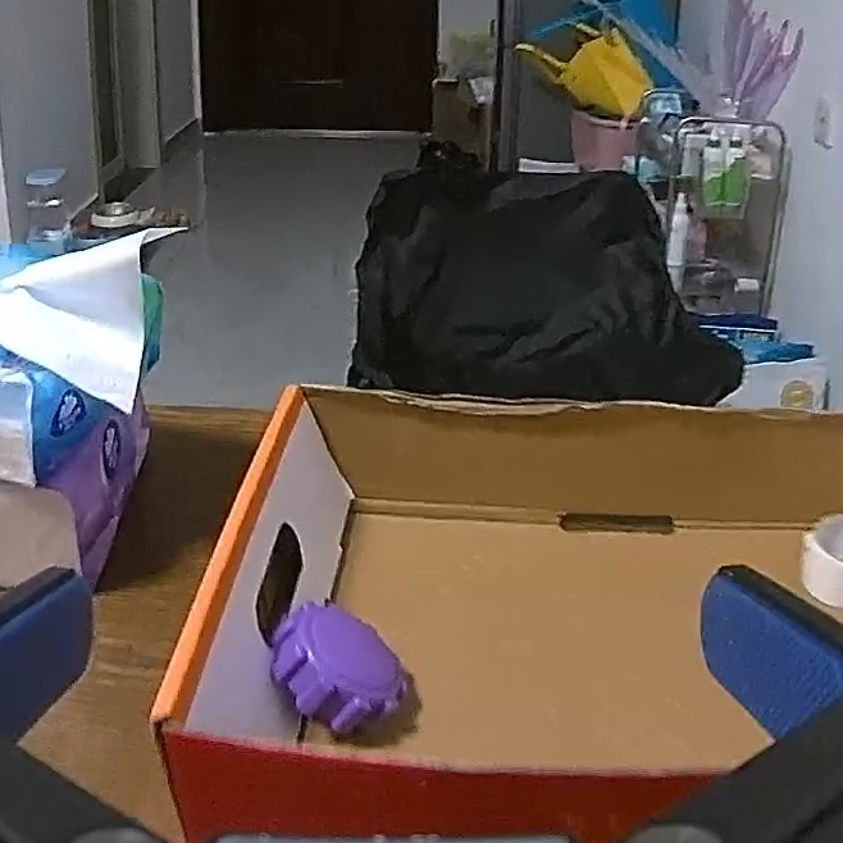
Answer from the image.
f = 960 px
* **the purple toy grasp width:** 5.0cm
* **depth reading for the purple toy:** 32.6cm
